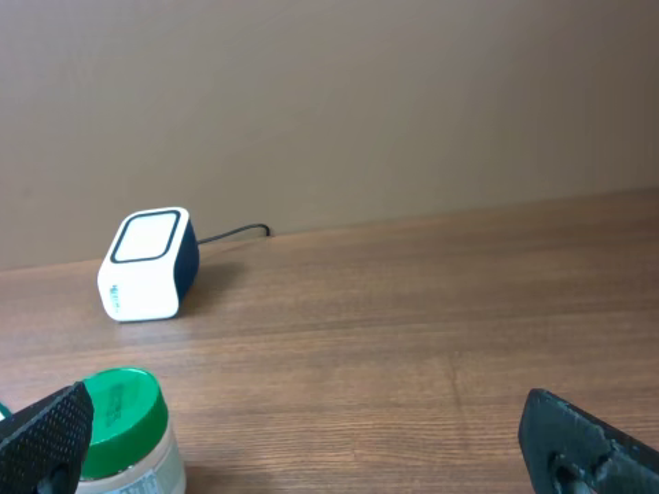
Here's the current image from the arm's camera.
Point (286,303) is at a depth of 48 centimeters.
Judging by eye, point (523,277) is 46 centimeters from the camera.
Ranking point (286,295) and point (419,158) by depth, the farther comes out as point (419,158).
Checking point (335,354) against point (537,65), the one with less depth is point (335,354).
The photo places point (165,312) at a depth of 48 centimeters.
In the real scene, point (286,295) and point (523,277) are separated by 25 centimeters, point to point.
